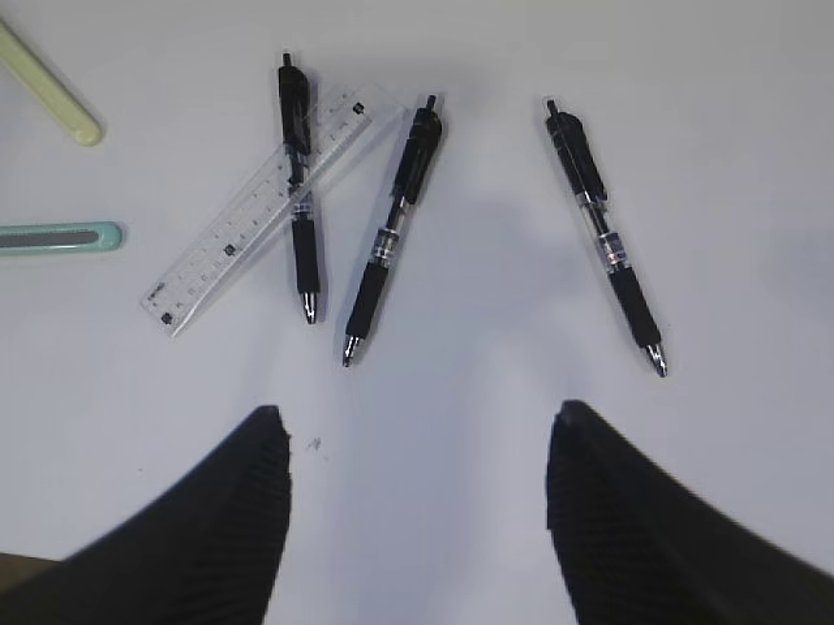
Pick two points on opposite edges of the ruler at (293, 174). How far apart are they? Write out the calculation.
Actual size ≈ 17.2 cm
Edge pixels: (151, 314), (380, 90)
Size in pixels = √((380 - 151)² + (314 - 90)²) = 320 px
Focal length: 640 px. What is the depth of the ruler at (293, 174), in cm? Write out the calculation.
Distance = focal length × actual size / size in pixels = 640 × 17.2 / 320 = 34.4 cm
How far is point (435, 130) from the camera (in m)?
0.331
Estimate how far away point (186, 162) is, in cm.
35.3
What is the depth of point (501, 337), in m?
0.321
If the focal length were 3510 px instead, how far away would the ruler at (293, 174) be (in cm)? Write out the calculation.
Distance = focal length × actual size / size in pixels = 3510 × 17.2 / 320 = 188.7 cm
